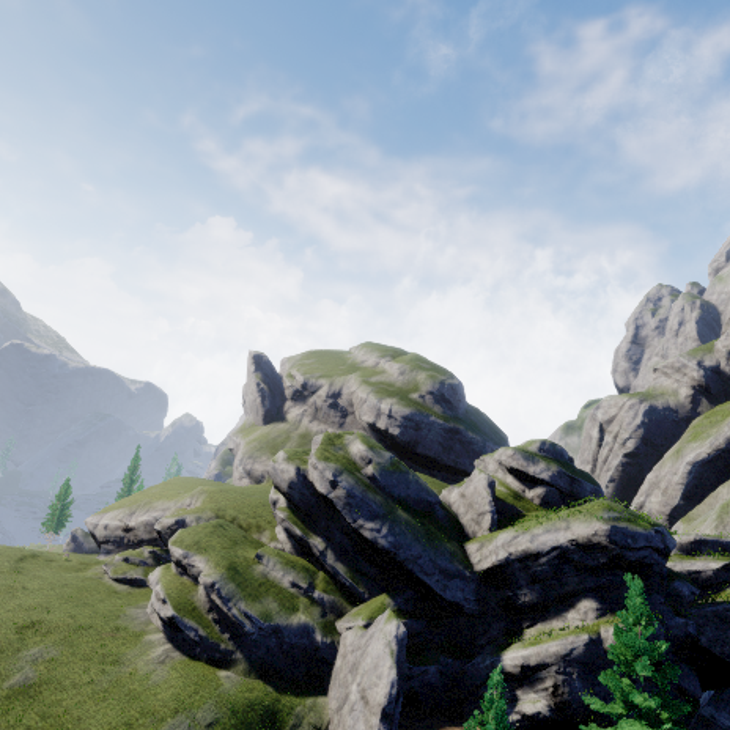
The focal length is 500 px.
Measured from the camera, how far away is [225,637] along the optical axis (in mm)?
33721

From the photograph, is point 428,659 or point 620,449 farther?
point 620,449

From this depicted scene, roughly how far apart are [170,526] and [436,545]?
2536cm

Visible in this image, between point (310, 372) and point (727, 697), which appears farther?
point (310, 372)

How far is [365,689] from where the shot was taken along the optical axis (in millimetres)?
28609

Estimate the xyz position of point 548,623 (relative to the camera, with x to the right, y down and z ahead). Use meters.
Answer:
(10.94, 15.49, 32.62)

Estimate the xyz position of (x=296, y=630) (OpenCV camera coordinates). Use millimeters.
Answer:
(-4572, 17047, 34296)

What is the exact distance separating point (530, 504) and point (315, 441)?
1797 cm

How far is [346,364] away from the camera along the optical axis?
80.0 meters

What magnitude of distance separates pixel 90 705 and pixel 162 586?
8283 mm

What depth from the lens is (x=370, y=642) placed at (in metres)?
30.7

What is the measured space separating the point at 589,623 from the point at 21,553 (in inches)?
1762

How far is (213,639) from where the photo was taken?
3350 centimetres

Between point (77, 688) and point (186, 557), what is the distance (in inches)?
385

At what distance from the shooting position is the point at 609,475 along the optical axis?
68008 millimetres

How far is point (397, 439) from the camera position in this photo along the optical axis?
61.3m

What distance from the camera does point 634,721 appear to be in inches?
936

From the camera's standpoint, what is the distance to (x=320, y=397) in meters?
71.9

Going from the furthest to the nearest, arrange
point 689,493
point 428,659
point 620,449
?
1. point 620,449
2. point 689,493
3. point 428,659

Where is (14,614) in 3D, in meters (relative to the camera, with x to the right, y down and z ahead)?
(-23.04, 16.24, 33.75)

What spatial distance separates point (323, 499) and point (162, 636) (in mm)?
13725

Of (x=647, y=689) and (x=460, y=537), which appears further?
(x=460, y=537)

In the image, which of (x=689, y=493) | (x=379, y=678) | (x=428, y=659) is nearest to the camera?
(x=379, y=678)
